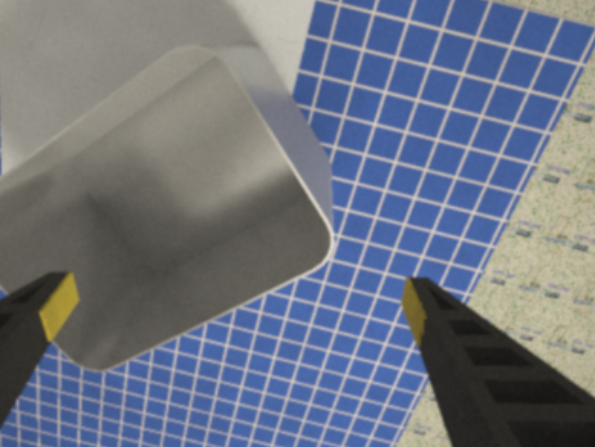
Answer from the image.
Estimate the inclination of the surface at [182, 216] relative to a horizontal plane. 0 deg
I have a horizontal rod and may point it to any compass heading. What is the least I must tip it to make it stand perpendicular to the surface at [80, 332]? 0 deg
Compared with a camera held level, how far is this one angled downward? 65 deg
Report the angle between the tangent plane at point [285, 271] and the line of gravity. 0 deg
